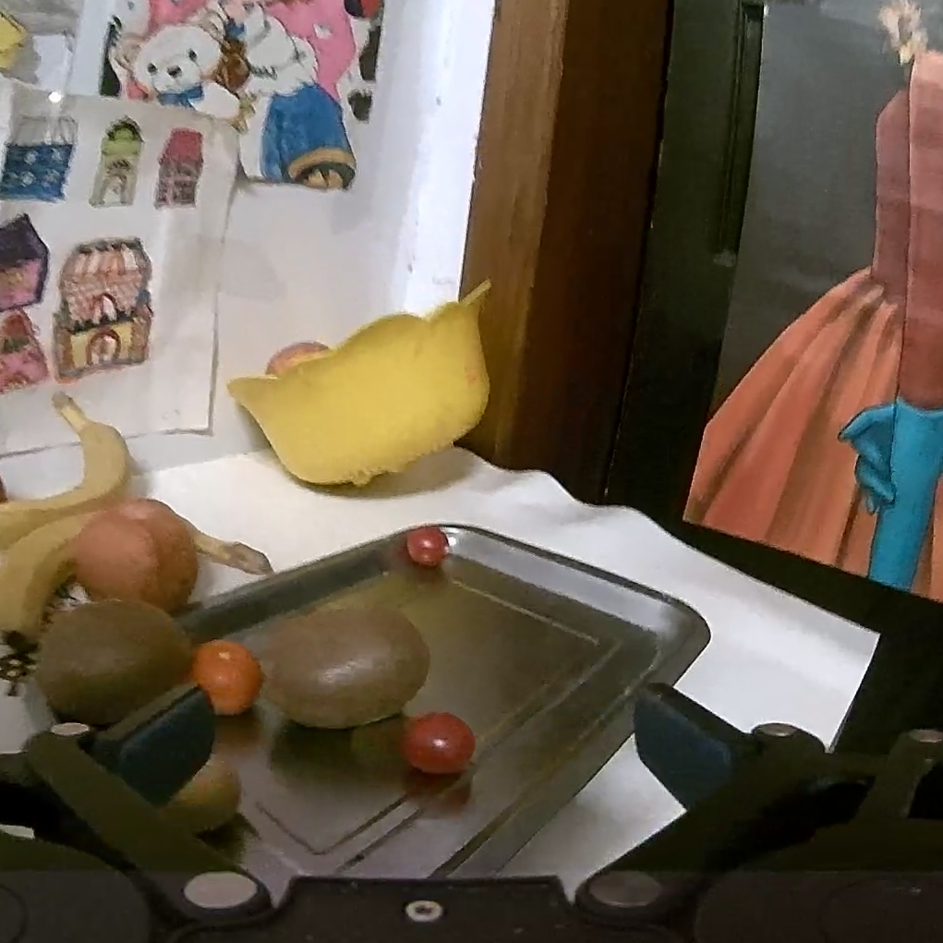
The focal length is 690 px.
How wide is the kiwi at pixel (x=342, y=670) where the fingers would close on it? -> 2.6 inches.
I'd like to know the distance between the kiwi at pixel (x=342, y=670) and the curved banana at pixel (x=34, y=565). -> 7.2 inches.
